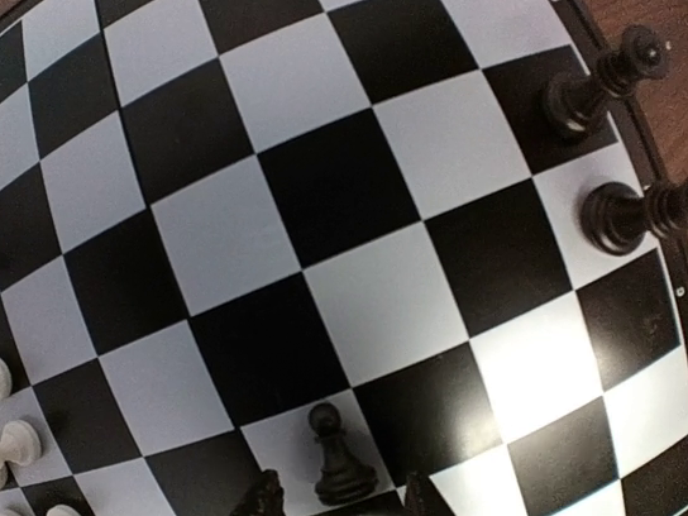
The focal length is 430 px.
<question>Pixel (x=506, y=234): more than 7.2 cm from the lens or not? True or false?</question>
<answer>True.</answer>
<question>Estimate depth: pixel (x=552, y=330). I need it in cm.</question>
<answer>Roughly 10.1 cm.</answer>
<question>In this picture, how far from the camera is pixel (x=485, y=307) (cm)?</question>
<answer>Roughly 10.1 cm.</answer>
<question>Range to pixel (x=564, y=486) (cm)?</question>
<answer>Roughly 10.0 cm.</answer>
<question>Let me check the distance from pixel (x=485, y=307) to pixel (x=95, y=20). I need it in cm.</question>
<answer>Roughly 14.6 cm.</answer>
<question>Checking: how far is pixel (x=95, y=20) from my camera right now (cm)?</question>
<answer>Roughly 10.7 cm.</answer>
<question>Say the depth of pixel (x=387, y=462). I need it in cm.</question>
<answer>Roughly 10.2 cm.</answer>
